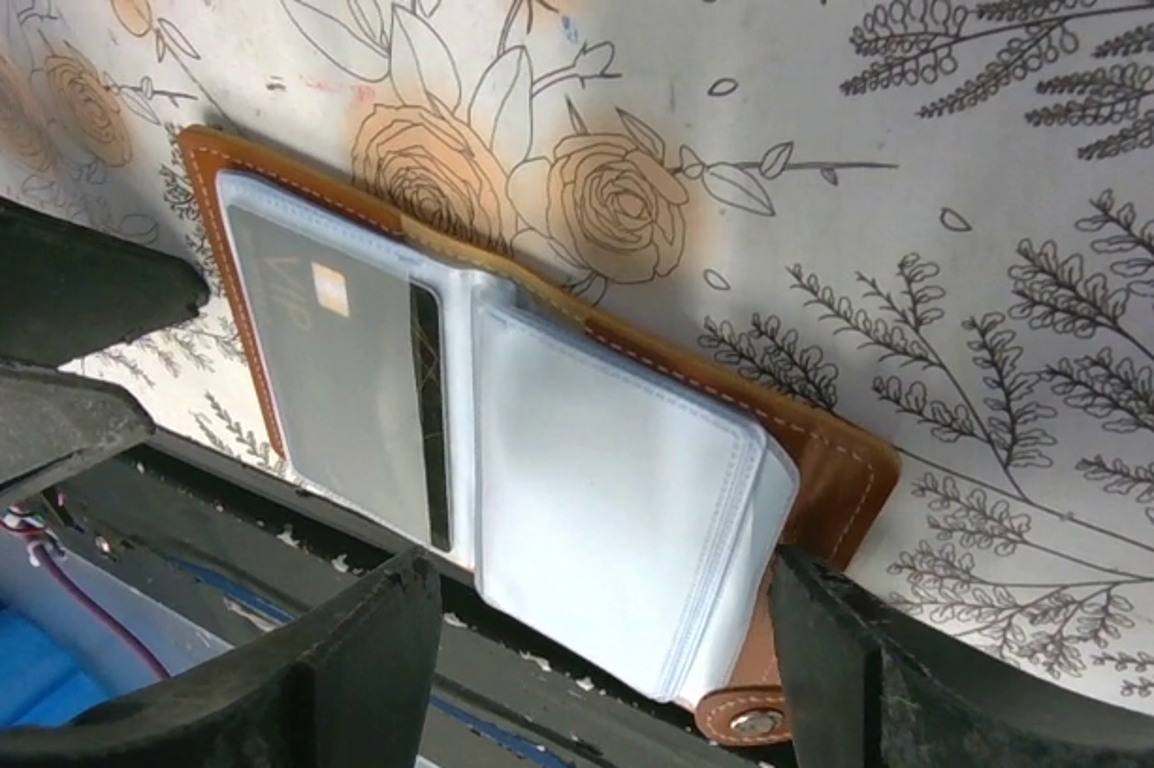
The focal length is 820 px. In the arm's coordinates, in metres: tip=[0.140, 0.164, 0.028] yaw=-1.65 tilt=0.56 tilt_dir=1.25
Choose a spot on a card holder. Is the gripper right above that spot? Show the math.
Card holder: pixel (625, 465)
Going straight down, the gripper lands at: (639, 517)
Error right in the picture ≈ -0.003 m
Error up in the picture ≈ 0.011 m
Picture right, in the arm's axes = (cos(yaw), sin(yaw)) = (cos(-1.65), sin(-1.65)) = (-0.079, -0.997)
Picture up, in the arm's axes = (-sin(yaw), cos(yaw)) = (0.997, -0.079)
Move = error right × picture right + error up × picture up = -0.003 × (-0.079, -0.997) + 0.011 × (0.997, -0.079) = (0.011, 0.002) m
Target = tip + move = (0.140, 0.164) + (0.011, 0.002) = (0.151, 0.166) m
Distance to move = √(0.011² + 0.002²) = 0.011 m
Lined up (within 0.02 m)? 0.011 < 0.02, so yes
